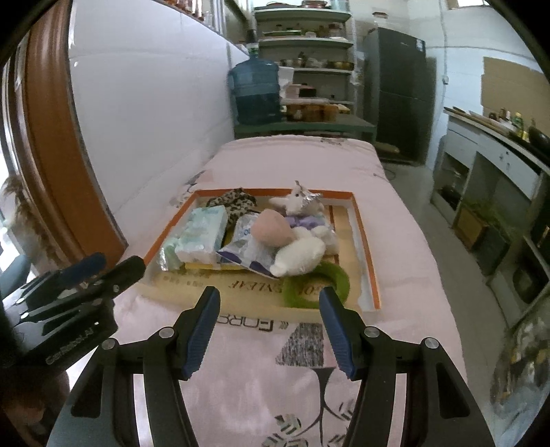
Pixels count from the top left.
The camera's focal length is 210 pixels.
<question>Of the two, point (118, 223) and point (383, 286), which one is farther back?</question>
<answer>point (118, 223)</answer>
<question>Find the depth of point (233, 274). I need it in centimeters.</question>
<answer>26.9 cm</answer>
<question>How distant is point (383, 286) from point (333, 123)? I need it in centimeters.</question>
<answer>103.7 cm</answer>
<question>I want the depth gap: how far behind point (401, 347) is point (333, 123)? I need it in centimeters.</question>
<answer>94.0 cm</answer>
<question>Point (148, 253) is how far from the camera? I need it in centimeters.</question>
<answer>26.8 cm</answer>
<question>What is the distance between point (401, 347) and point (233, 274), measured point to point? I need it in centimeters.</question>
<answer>22.8 cm</answer>
